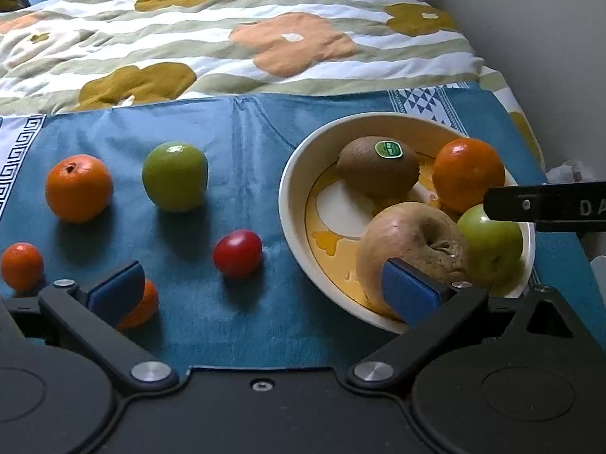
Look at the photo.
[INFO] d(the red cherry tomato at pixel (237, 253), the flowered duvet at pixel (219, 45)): 66.8 centimetres
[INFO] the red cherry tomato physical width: 3.5 centimetres
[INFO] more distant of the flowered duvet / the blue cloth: the flowered duvet
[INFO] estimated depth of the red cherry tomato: 24.2 centimetres
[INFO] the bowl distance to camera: 27.5 centimetres
